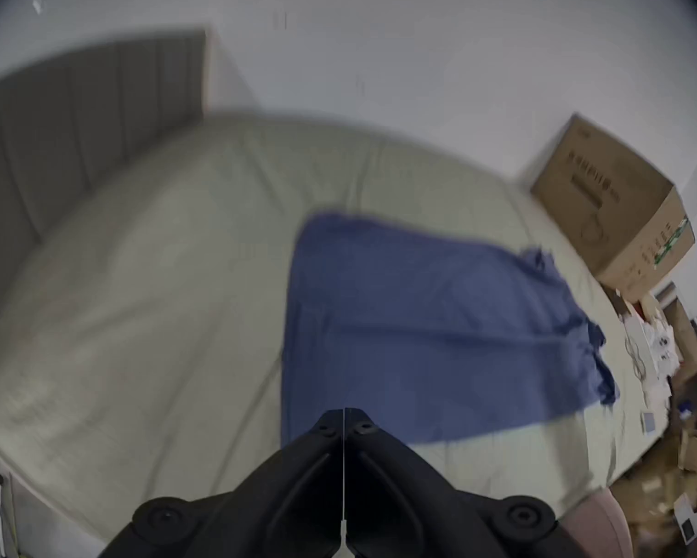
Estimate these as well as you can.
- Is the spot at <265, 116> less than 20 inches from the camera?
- no
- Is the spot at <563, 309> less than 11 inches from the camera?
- no
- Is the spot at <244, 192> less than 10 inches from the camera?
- no
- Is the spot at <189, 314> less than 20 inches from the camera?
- yes
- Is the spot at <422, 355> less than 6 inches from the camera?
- no
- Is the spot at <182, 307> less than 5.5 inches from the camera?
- no
